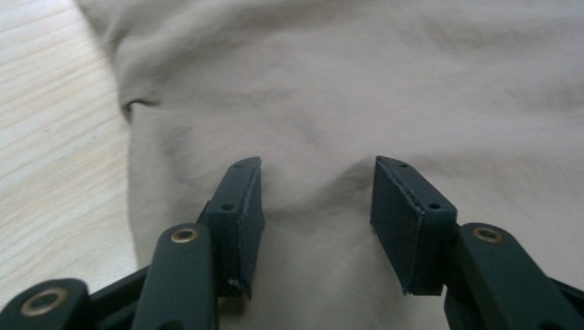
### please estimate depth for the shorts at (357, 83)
129 millimeters

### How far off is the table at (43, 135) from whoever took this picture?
119 millimeters

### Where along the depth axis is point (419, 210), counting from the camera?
70 millimeters

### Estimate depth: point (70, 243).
104 millimeters

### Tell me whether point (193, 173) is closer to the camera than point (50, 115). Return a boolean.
true

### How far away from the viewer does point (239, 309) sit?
86 millimeters

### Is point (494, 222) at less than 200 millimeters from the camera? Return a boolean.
true

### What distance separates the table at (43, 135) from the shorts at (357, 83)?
127 millimeters

